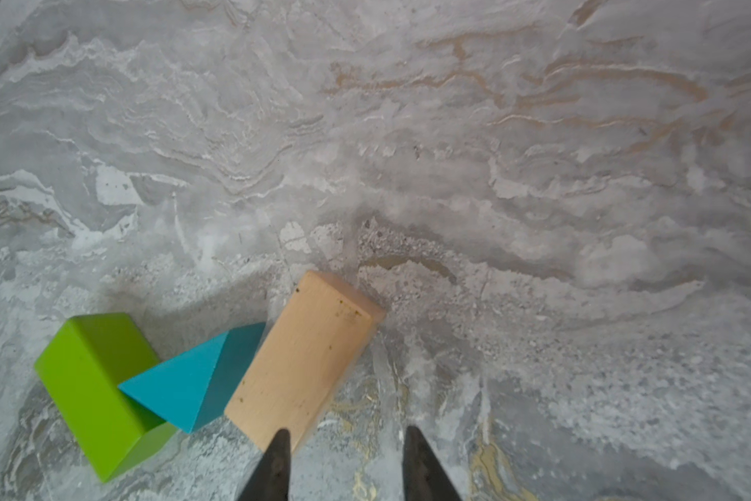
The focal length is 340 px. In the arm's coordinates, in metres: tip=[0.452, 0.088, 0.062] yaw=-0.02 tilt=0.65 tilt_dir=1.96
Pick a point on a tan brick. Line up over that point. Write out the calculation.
Tan brick: pixel (309, 360)
Where the gripper would land: (383, 402)
Gap right in the picture ≈ -0.020 m
Gap up in the picture ≈ 0.019 m
Picture right, in the arm's axes = (cos(yaw), sin(yaw)) = (cos(-0.02), sin(-0.02)) = (1.000, -0.020)
Picture up, in the arm's axes = (-sin(yaw), cos(yaw)) = (0.020, 1.000)
Move = gap right · picture right + gap up · picture up = -0.020 · (1.000, -0.020) + 0.019 · (0.020, 1.000) = (-0.020, 0.019) m
Goal = tip + move = (0.452, 0.088) + (-0.020, 0.019) = (0.432, 0.107) m
Length of the move = √((-0.020)² + 0.019²) = 0.028 m
Lined up already (within 0.02 m)? 0.028 ≥ 0.02, so no
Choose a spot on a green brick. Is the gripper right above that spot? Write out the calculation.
Green brick: pixel (103, 385)
Where the gripper would land: (383, 402)
Gap right in the picture ≈ -0.109 m
Gap up in the picture ≈ 0.005 m
Picture right, in the arm's axes = (cos(yaw), sin(yaw)) = (cos(-0.02), sin(-0.02)) = (1.000, -0.020)
Picture up, in the arm's axes = (-sin(yaw), cos(yaw)) = (0.020, 1.000)
Move = gap right · picture right + gap up · picture up = -0.109 · (1.000, -0.020) + 0.005 · (0.020, 1.000) = (-0.109, 0.007) m
Goal = tip + move = (0.452, 0.088) + (-0.109, 0.007) = (0.343, 0.095) m
Length of the move = √((-0.109)² + 0.007²) = 0.109 m
Lined up (within 0.02 m)? 0.109 ≥ 0.02, so no
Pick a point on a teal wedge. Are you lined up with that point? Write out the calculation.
Teal wedge: pixel (193, 380)
Where the gripper would land: (383, 402)
Gap right in the picture ≈ -0.069 m
Gap up in the picture ≈ 0.009 m
Picture right, in the arm's axes = (cos(yaw), sin(yaw)) = (cos(-0.02), sin(-0.02)) = (1.000, -0.020)
Picture up, in the arm's axes = (-sin(yaw), cos(yaw)) = (0.020, 1.000)
Move = gap right · picture right + gap up · picture up = -0.069 · (1.000, -0.020) + 0.009 · (0.020, 1.000) = (-0.069, 0.010) m
Goal = tip + move = (0.452, 0.088) + (-0.069, 0.010) = (0.383, 0.098) m
Length of the move = √((-0.069)² + 0.010²) = 0.070 m
Lined up (within 0.02 m)? 0.070 ≥ 0.02, so no
